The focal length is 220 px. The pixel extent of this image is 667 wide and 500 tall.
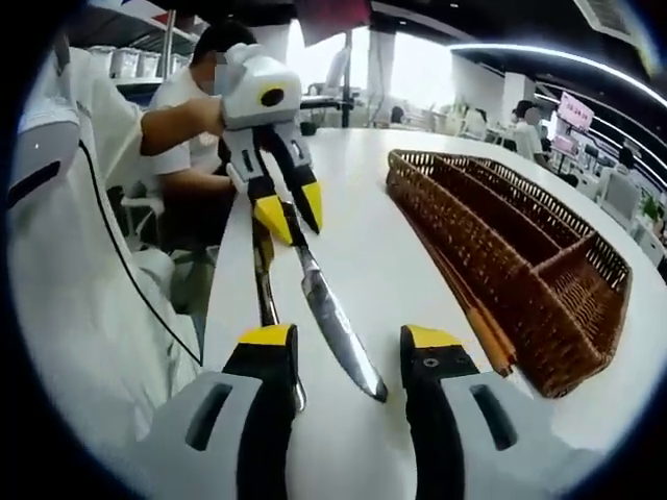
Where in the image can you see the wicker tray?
[499, 234]

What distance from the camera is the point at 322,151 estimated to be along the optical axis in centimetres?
46.8

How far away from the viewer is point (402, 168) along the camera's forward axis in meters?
0.261

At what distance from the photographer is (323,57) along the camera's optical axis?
2.893m

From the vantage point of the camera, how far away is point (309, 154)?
217 millimetres

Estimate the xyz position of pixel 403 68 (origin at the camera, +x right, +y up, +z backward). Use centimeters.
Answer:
(114.1, 318.5, -331.9)

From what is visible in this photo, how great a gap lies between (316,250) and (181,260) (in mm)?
1280

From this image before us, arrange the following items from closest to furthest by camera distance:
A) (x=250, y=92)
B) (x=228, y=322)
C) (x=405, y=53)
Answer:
(x=228, y=322)
(x=250, y=92)
(x=405, y=53)

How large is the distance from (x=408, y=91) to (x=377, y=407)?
4606 millimetres

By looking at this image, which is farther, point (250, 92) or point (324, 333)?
point (250, 92)

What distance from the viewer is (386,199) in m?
0.284

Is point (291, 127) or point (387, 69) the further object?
point (387, 69)

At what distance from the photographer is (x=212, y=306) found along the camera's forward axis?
0.441 feet

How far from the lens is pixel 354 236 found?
0.215 m

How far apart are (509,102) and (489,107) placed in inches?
25.26

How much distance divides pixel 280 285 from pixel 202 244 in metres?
0.703

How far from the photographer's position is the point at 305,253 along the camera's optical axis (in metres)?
0.191

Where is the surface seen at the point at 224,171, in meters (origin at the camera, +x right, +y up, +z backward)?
(-0.510, 0.258, -0.815)
